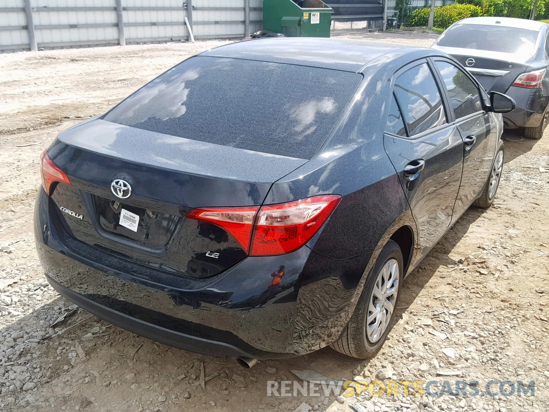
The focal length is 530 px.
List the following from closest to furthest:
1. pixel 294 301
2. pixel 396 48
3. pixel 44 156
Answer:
pixel 294 301 < pixel 44 156 < pixel 396 48

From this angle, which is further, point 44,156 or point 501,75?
point 501,75

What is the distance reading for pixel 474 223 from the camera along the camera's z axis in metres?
4.97

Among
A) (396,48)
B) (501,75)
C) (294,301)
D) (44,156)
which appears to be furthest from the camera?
(501,75)

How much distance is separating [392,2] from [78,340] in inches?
1220

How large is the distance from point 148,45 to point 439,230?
15696mm

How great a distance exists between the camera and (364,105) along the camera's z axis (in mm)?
2789

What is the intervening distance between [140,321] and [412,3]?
34.8 metres

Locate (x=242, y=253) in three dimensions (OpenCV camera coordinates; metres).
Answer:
(-0.13, 0.20, 2.20)

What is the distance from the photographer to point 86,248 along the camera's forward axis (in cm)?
254

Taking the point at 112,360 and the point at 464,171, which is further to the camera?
the point at 464,171

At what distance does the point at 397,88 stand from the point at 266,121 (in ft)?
2.83

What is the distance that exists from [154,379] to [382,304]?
4.19 feet

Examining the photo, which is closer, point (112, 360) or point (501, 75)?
point (112, 360)

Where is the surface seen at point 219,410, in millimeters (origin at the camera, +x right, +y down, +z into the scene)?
(-268, 991, 2586)

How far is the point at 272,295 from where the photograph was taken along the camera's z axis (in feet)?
7.22

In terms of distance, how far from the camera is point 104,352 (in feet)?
9.70

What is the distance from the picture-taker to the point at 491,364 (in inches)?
118

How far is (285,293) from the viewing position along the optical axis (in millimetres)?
2211

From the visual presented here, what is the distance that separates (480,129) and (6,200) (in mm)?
4222

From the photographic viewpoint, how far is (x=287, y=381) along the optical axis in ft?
9.24

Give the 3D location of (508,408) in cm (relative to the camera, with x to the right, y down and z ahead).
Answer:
(118, 102, 270)

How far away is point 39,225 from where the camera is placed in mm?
2715
